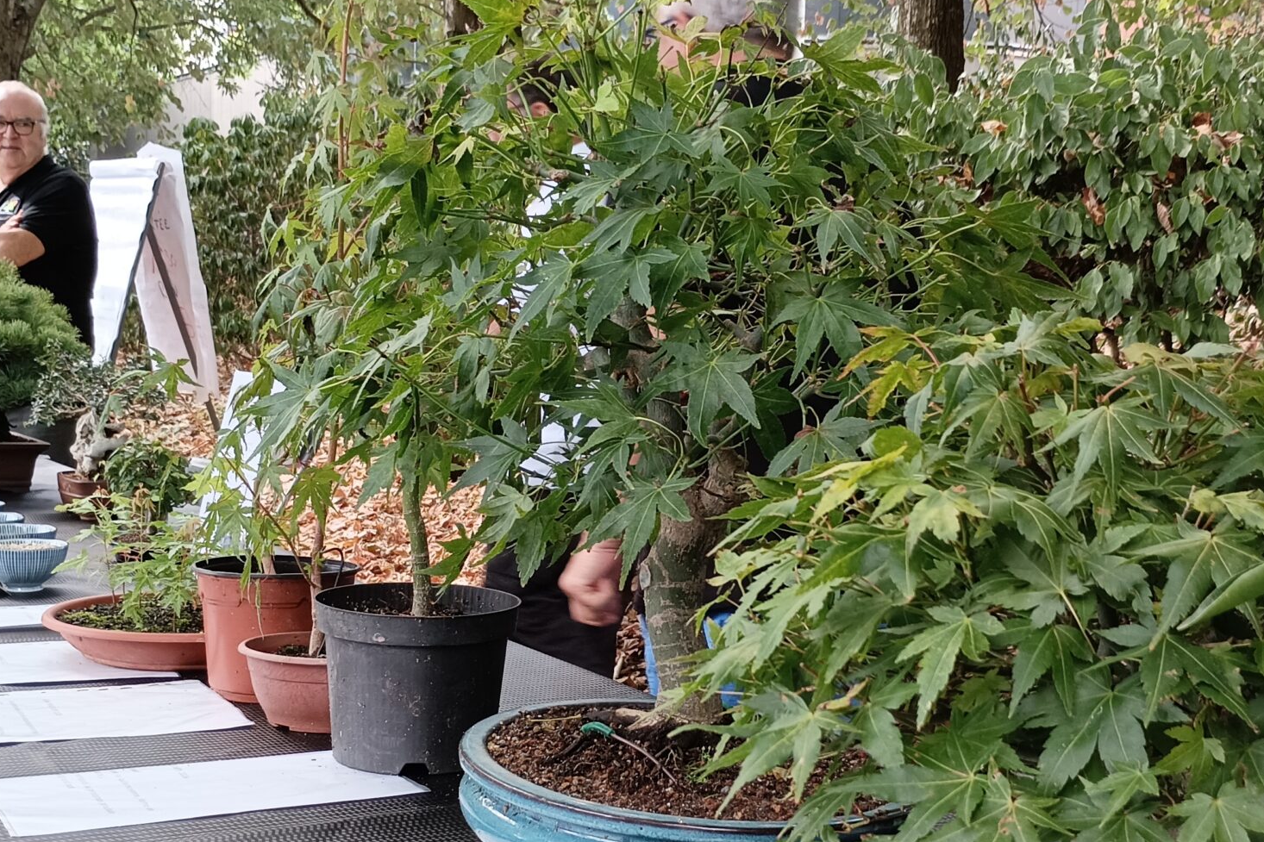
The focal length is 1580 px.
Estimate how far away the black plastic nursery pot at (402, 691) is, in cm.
163.6
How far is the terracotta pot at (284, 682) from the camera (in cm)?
184.2
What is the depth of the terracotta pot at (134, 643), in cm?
216.0
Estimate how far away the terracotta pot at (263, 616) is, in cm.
197.8
